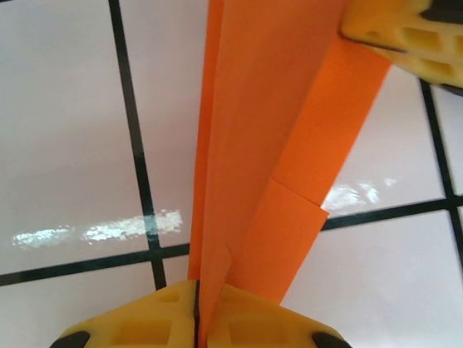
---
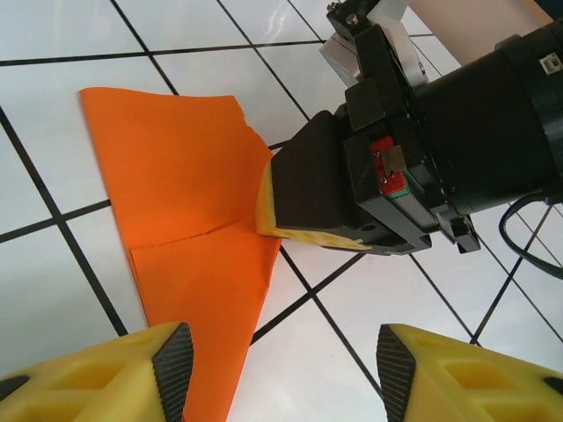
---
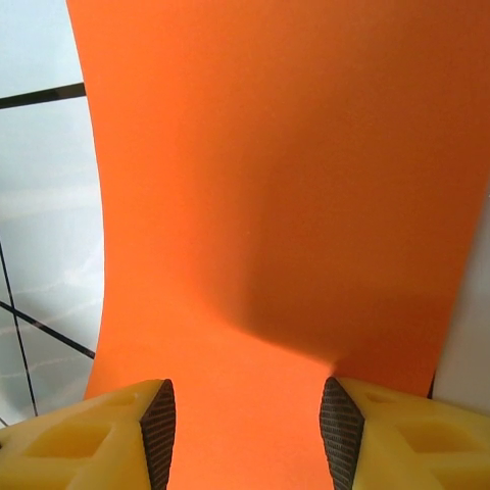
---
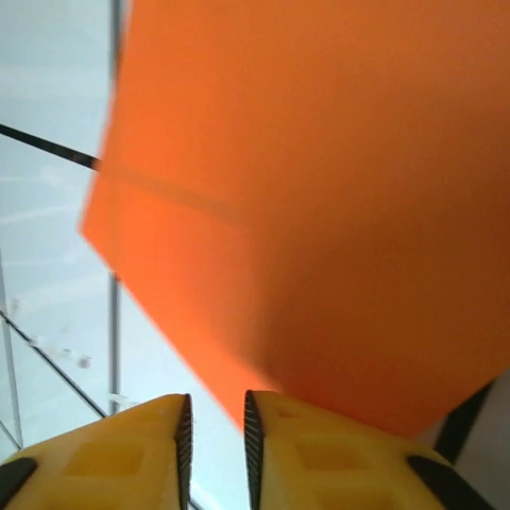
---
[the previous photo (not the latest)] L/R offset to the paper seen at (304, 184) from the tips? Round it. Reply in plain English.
The lateral shift required before the jaws line up with the paper seen at (304, 184) is 1 cm right.
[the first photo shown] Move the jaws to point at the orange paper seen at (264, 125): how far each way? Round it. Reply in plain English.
Depth aside, aligning with the orange paper seen at (264, 125) needs a move of 2 cm right and 5 cm up.
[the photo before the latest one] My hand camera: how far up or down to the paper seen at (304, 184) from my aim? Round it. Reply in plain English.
The gripper's vertical error to the paper seen at (304, 184), expressed in its own frame, is 5 cm up.
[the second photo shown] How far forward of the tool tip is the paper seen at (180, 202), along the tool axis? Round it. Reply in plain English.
Along the tool axis, the paper seen at (180, 202) sits beyond the tool tip by 11 cm.
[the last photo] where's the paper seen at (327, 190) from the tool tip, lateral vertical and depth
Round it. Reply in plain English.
In the tool frame, the paper seen at (327, 190) is offset from the fingertips by 2 cm right, 5 cm up and 1 cm forward.
